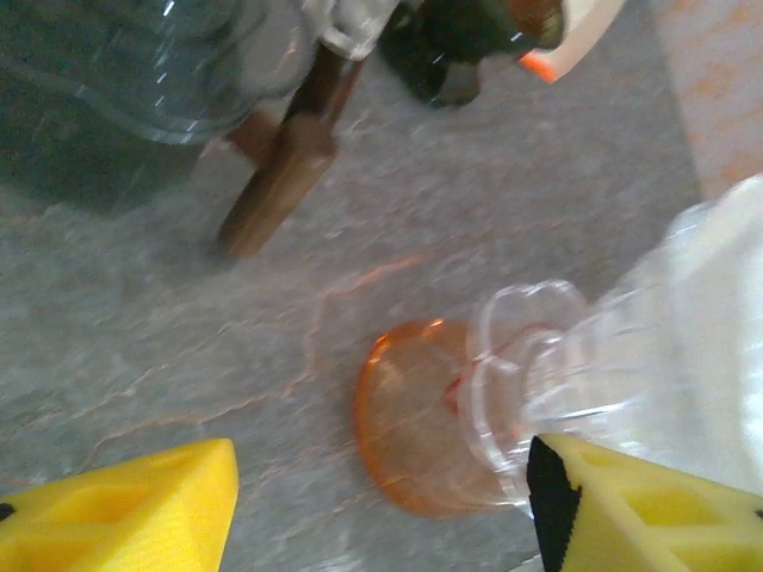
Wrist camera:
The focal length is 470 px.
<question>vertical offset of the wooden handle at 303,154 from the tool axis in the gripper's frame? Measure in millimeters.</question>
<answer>Move 45 mm up.</answer>
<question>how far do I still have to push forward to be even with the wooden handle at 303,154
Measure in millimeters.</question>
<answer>About 82 mm along the axis.</answer>
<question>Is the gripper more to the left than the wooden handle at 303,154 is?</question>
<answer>No.</answer>
